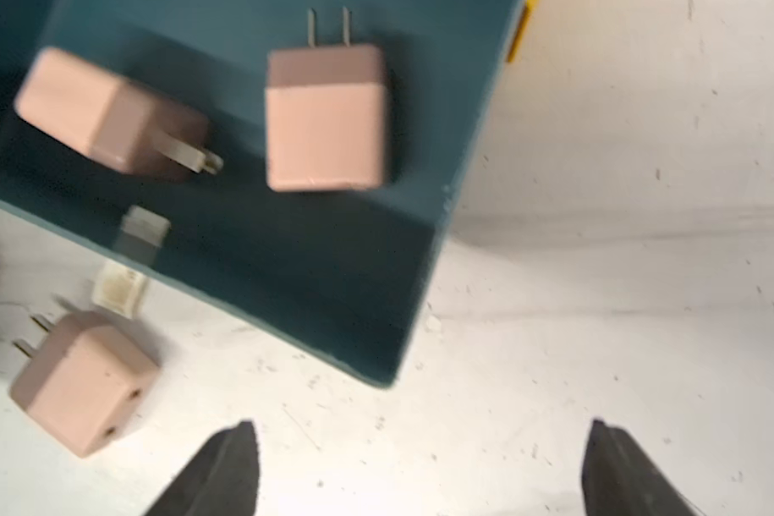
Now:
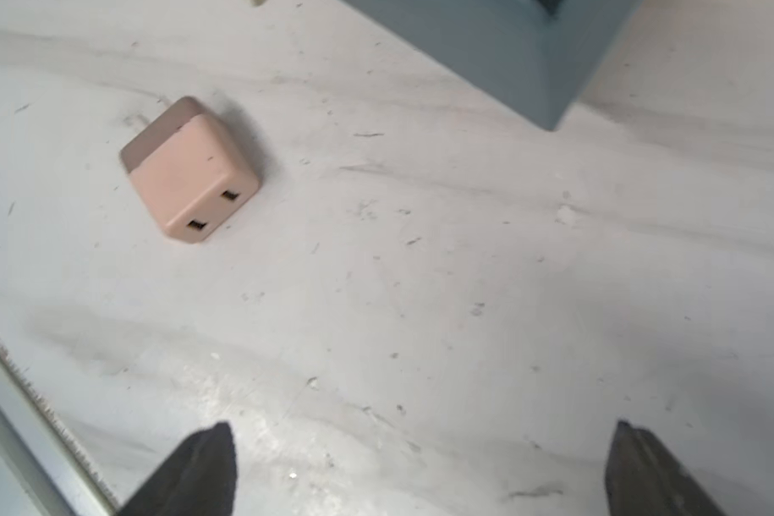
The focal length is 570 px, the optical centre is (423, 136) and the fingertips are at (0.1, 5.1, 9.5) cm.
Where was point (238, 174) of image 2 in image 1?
[138, 378]
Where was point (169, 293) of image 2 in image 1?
[97, 496]
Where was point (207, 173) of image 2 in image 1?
[108, 388]
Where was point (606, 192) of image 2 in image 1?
[459, 296]
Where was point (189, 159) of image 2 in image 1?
[86, 379]
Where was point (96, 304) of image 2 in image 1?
out of view
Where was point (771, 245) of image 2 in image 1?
[582, 307]
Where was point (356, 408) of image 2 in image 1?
out of view
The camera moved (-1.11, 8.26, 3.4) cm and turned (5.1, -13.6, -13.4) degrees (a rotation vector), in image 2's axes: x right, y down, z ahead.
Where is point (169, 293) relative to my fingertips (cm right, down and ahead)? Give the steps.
Same point in image 1: (97, 496)
Lens distortion: small, but non-square pixels can throw off triangulation
Depth ≈ 24.3 cm
Right of the camera ≈ -10.8 cm
Down from the camera ≈ 6.2 cm
From the fingertips = (right, down, depth) − fingertips = (-10.8, 6.2, 24.3) − (0.1, 5.1, 9.5) = (-10.9, 1.1, 14.8) cm
If I closed now, would that point be between the fingertips? no
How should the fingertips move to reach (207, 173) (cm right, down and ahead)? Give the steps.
Same point in image 1: (108, 388)
Lens distortion: small, but non-square pixels can throw off triangulation
Depth ≈ 22.8 cm
Right of the camera = (x − centre x) × depth / focal length = (207 − 423) × 22.8 / 570 = -8.6 cm
Down from the camera = (y − centre y) × depth / focal length = (173 − 136) × 22.8 / 570 = 1.5 cm
From the fingertips = (right, down, depth) − fingertips = (-8.6, 1.5, 22.8) − (0.1, 5.1, 9.5) = (-8.7, -3.6, 13.3) cm
If I closed now, would that point be between the fingertips? no
